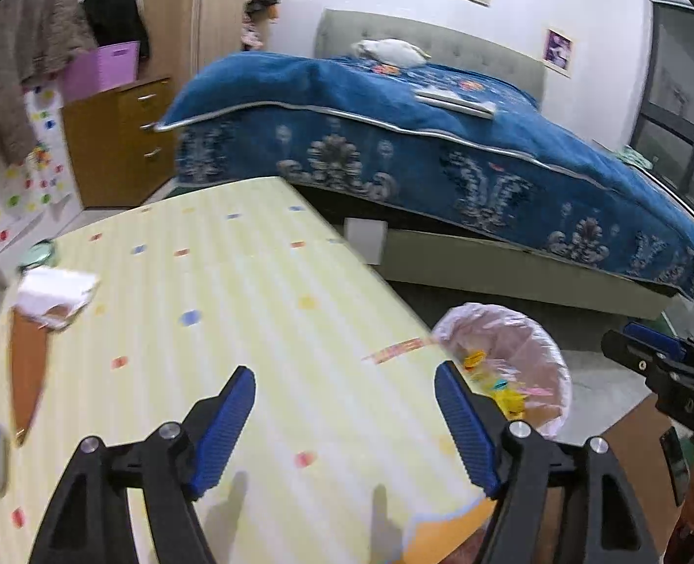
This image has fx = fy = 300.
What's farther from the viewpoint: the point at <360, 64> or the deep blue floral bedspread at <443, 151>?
Probably the point at <360, 64>.

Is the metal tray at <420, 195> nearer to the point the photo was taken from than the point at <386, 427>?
I can't spot any metal tray.

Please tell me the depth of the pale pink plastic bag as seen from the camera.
The pale pink plastic bag sits about 51.7 cm away.

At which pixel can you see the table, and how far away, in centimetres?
<257, 307>, 23.9 cm

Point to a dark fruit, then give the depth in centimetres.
I can't answer that: there isn't a dark fruit in the photo.

